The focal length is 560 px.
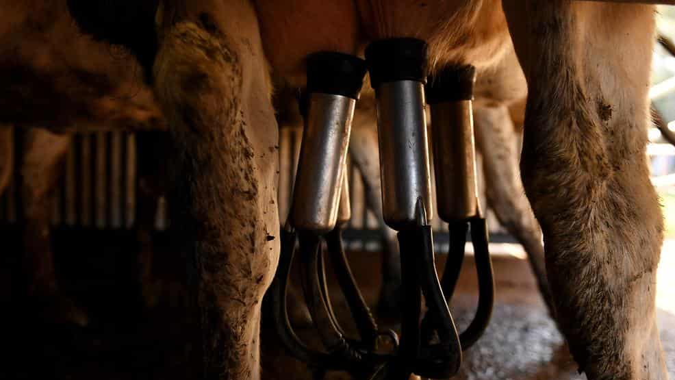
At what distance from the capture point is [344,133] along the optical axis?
3.91 feet

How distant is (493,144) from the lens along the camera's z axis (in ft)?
8.56

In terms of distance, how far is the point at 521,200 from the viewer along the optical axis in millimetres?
2654

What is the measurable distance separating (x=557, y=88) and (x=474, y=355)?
152cm

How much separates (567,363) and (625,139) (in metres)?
1.40

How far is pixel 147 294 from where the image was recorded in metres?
3.21

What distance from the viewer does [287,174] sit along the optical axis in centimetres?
586

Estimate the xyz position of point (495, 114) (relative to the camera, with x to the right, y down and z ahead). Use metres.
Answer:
(0.74, -0.35, 2.57)

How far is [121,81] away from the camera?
2201 mm

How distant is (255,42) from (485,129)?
1643 mm

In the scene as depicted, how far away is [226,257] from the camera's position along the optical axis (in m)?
1.16

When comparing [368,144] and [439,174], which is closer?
[439,174]

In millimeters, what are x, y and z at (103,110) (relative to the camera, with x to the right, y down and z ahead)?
(-1017, -345, 2511)

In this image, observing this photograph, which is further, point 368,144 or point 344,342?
point 368,144

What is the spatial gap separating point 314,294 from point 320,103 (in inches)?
19.4

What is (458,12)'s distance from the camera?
1.16 m

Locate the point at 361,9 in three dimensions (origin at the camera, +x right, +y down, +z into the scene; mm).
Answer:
(52, -390, 1211)

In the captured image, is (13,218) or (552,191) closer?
(552,191)

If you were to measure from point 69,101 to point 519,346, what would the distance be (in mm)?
2183

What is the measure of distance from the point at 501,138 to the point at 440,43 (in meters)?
1.48

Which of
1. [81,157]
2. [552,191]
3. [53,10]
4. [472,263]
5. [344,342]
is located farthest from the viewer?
[81,157]

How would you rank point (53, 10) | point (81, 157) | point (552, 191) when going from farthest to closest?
point (81, 157) → point (53, 10) → point (552, 191)

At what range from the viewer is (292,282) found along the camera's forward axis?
3316 mm
